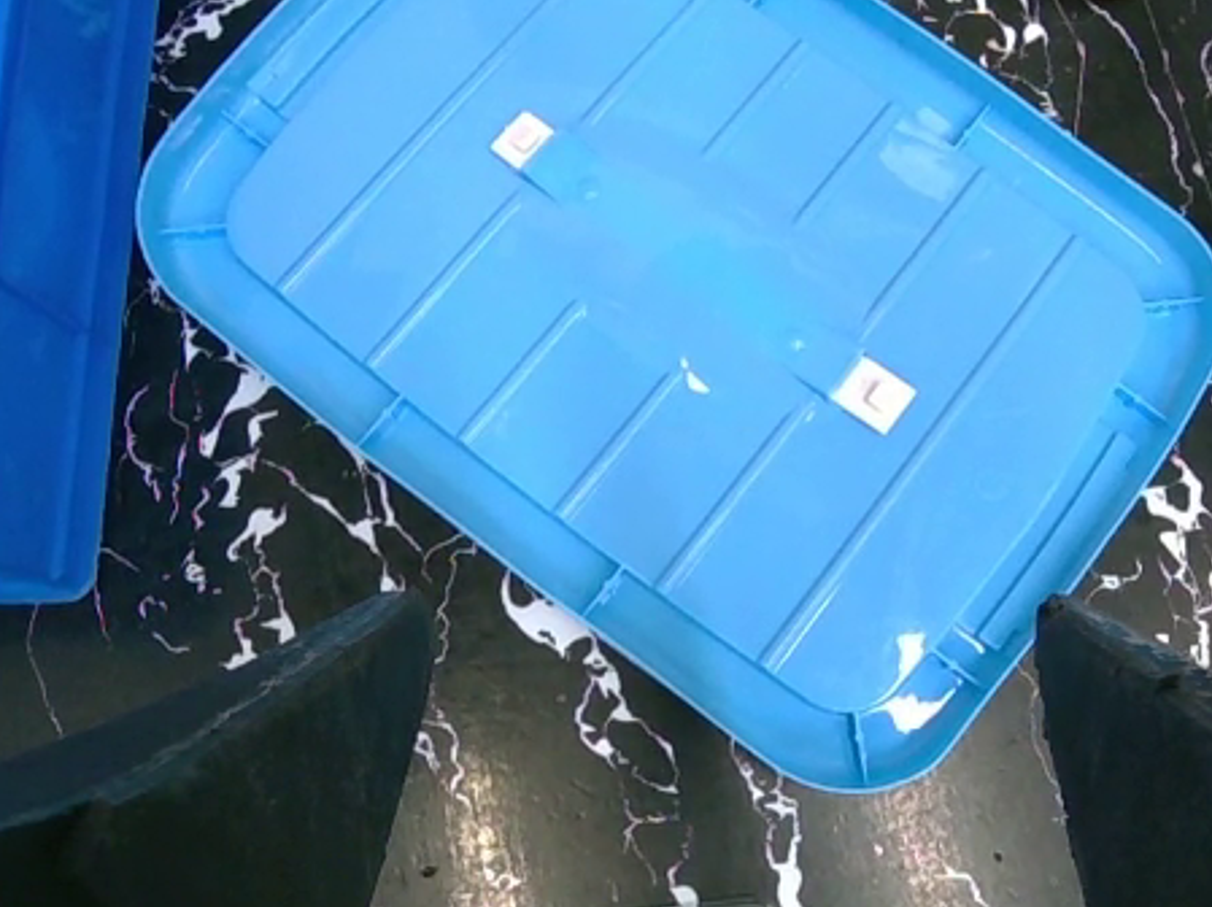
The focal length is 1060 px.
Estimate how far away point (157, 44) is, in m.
0.385
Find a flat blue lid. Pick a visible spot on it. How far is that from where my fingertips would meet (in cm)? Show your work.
Where the fingertips would meet: pixel (727, 616), depth: about 14.9 cm
Flat blue lid: pixel (684, 309), depth: about 36.4 cm
Forward = object depth - fingertip depth = 36.4 - 14.9 = 21.5 cm
Right of the fingertips: about -1.8 cm
Down from the fingertips: about -7.8 cm
Total distance = sqrt(forward^2 + right^2 + down^2) = sqrt(21.5^2 + (-1.8)^2 + (-7.8)^2) = 22.9 cm
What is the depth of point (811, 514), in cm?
35.1
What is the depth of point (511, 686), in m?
0.343
